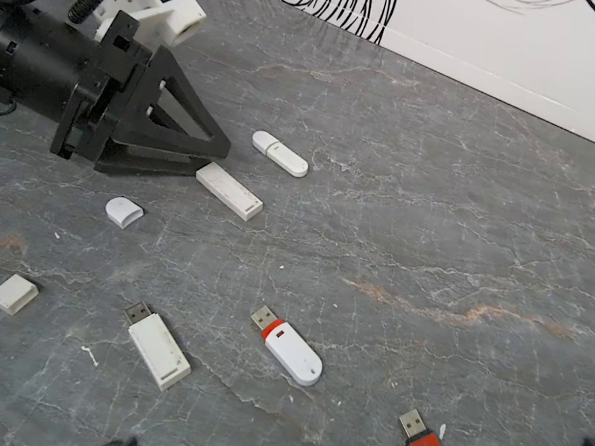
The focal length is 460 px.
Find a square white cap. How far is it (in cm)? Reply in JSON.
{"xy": [13, 293], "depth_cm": 26.5}
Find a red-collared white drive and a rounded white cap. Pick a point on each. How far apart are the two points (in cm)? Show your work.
Red-collared white drive: at (294, 354), depth ≈ 27.3 cm
Rounded white cap: at (124, 212), depth ≈ 31.9 cm
Gap in the image plane ≈ 14.8 cm
Depth gap = 31.9 - 27.3 = 4.6 cm
Straight-line distance = sqrt(gap in the image plane^2 + depth gap^2) = sqrt(14.8^2 + 4.6^2) = 15.5 cm
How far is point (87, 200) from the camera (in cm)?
33.0
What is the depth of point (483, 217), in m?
0.401
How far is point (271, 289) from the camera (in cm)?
31.0
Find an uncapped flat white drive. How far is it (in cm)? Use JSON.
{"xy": [158, 350], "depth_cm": 25.9}
